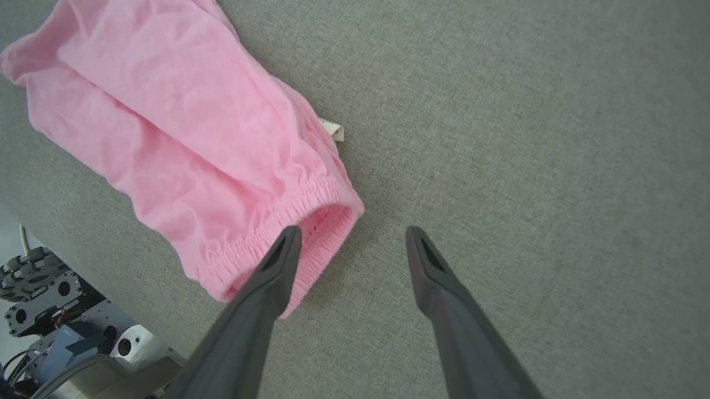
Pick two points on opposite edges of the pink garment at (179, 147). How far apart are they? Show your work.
True size ≈ 13.3 cm
Opposite edges: (130, 198), (260, 65)
Apparent size = √((260 − 130)² + (198 − 65)²) = 186 px
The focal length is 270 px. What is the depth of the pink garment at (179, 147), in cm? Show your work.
Distance from the camera = focal length × true size ÷ apparent size = 270 × 13.3 ÷ 186 = 19.3 cm
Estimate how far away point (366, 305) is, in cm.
18.5
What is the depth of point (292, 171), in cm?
15.9
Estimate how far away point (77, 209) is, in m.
0.22
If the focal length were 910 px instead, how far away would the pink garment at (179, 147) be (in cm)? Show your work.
Distance from the camera = focal length × true size ÷ apparent size = 910 × 13.3 ÷ 186 = 65.1 cm
